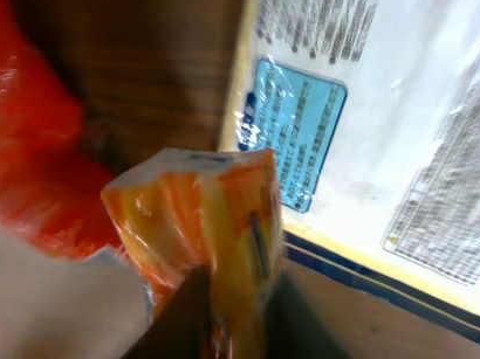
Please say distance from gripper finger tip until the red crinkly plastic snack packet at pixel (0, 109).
The red crinkly plastic snack packet at pixel (0, 109) lies roughly 13.9 centimeters from the fingertips.
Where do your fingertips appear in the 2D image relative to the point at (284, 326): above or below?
In the 2D image, the fingertips are above the point at (284, 326).
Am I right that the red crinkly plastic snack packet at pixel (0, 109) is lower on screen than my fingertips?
No.
